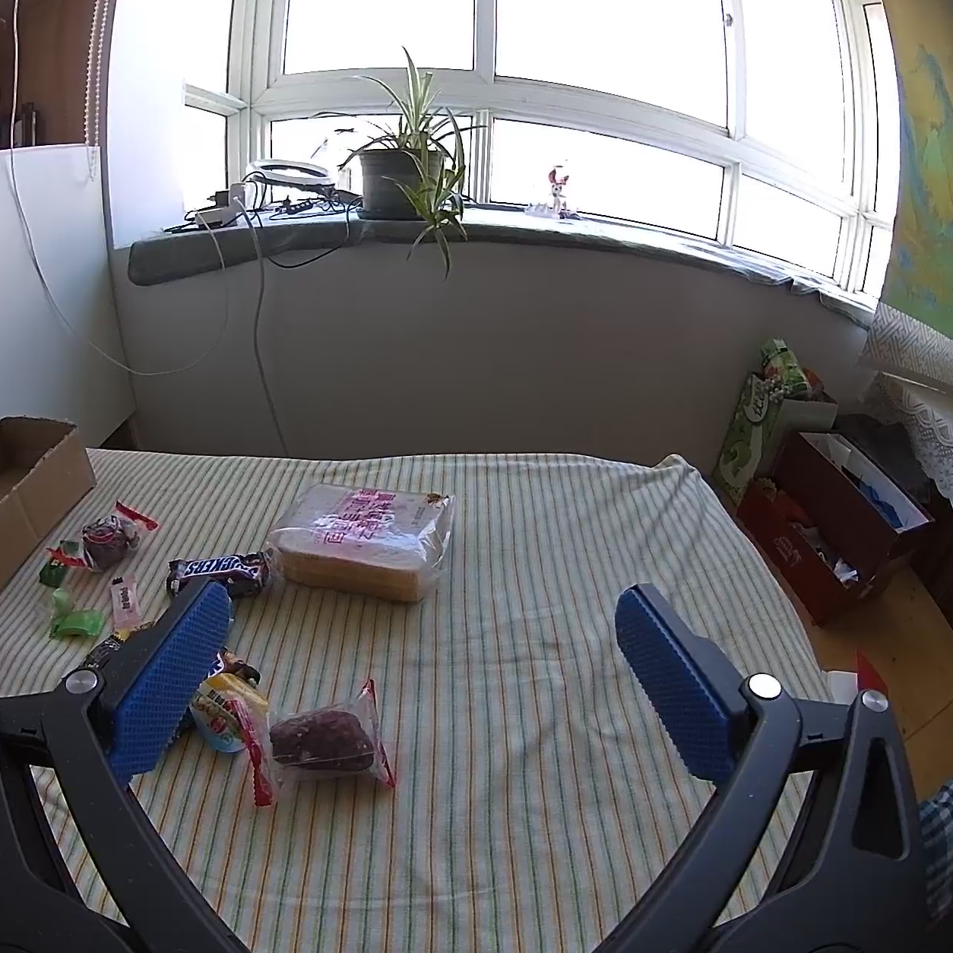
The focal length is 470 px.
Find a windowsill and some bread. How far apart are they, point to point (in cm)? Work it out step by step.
Windowsill: pixel (169, 257), depth ~ 64.1 cm
Bread: pixel (371, 542), depth ~ 27.4 cm
Offset across the image ~ 53.2 cm
Depth offset = 64.1 - 27.4 = 36.7 cm
Straight-line distance = sqrt(offset across the image**2 + depth offset**2) = sqrt(53.2**2 + 36.7**2) = 64.6 cm
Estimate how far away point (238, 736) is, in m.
0.193
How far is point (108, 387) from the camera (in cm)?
69.6
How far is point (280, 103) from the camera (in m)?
1.071
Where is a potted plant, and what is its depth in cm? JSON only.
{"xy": [425, 182], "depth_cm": 50.8}
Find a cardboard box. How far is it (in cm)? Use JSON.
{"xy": [810, 473], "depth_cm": 58.8}
